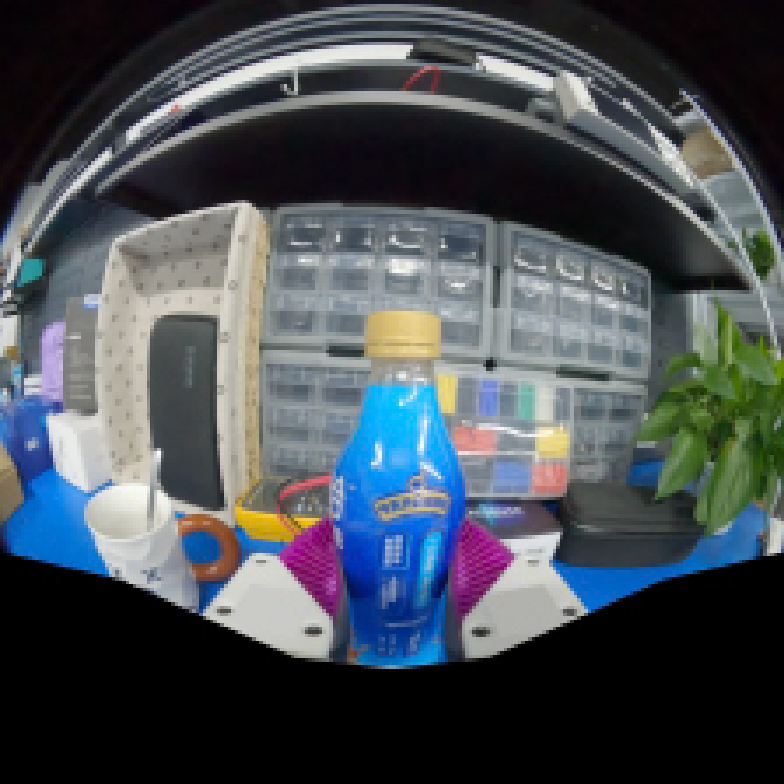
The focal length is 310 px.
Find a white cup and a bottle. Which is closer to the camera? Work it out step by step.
White cup: at (169, 565), depth ≈ 13.2 cm
Bottle: at (397, 484), depth ≈ 9.4 cm
Comparison: 9.4 < 13.2
Closer to the camera: bottle
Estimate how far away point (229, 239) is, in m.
0.301
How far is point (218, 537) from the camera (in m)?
0.176
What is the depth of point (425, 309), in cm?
34.8
